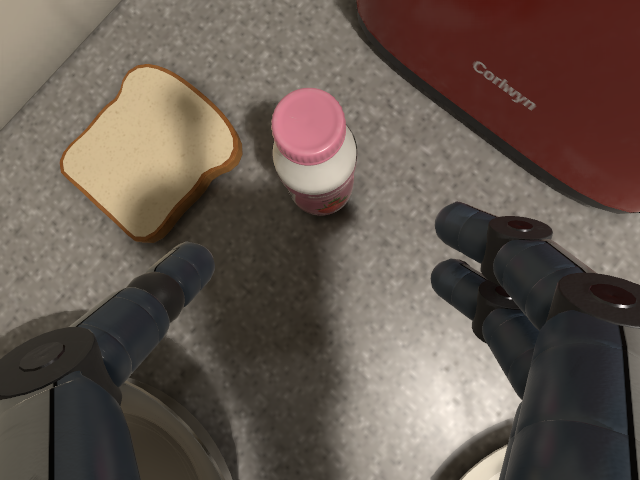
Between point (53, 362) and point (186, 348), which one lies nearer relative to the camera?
point (53, 362)

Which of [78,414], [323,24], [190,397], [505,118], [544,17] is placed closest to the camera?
[78,414]

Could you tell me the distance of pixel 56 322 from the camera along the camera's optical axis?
25.2 cm

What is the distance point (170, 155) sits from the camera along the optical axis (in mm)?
246

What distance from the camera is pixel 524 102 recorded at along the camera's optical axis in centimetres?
19.1

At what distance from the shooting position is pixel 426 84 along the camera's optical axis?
0.238 m

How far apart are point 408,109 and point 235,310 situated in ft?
0.651

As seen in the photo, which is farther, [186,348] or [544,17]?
[186,348]

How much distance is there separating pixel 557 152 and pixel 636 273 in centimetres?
10.9

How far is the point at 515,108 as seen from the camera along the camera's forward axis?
0.654 feet

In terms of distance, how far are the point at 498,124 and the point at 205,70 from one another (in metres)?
0.222

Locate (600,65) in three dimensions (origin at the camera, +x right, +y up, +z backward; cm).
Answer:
(12.3, 7.7, -14.7)

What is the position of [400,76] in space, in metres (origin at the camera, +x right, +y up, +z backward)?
(0.062, 0.125, -0.256)

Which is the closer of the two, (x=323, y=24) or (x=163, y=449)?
(x=163, y=449)

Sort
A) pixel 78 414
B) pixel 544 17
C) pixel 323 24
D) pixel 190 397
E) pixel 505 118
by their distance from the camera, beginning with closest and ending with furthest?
pixel 78 414, pixel 544 17, pixel 505 118, pixel 190 397, pixel 323 24

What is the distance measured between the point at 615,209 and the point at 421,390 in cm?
17.7

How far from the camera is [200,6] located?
27.2cm

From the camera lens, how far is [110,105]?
25.3 cm

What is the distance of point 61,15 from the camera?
250mm

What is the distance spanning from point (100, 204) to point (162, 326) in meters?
0.195

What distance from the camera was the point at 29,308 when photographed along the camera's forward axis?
0.254 metres

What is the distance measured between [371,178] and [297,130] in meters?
0.114

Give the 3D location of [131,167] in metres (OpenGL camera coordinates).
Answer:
(-0.140, 0.054, -0.247)
